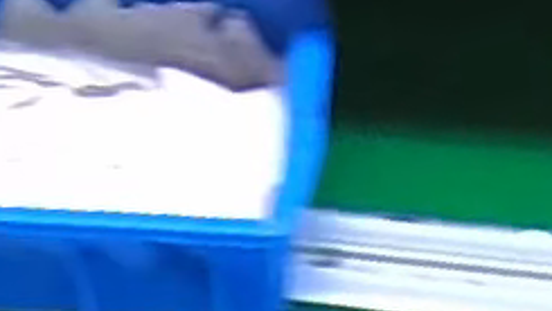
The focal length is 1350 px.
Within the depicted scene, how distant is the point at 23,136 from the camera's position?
476 millimetres

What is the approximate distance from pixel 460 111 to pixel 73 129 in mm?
572

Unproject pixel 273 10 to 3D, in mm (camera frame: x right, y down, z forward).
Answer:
(-1, -56, 519)

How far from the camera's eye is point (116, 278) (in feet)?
1.474

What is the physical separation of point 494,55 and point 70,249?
59.9cm

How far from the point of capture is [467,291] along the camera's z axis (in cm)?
48.6

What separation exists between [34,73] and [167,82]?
5.0 centimetres

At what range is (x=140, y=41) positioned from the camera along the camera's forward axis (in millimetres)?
527

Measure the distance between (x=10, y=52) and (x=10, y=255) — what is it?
0.095 m

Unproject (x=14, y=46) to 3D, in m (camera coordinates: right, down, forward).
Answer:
(-0.102, -0.043, 0.520)

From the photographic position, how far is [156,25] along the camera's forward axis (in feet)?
1.720

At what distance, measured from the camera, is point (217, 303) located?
1.505ft

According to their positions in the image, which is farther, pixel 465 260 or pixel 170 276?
pixel 465 260

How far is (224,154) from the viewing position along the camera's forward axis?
1.572 feet

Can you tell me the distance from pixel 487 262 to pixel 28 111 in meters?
0.177

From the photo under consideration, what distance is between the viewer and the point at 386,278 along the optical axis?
48.8 centimetres

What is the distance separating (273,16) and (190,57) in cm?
3.8

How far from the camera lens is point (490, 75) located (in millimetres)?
996

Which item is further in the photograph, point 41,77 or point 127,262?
point 41,77

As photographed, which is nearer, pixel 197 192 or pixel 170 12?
pixel 197 192

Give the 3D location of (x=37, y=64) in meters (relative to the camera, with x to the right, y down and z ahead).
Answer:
(-0.091, -0.035, 0.506)
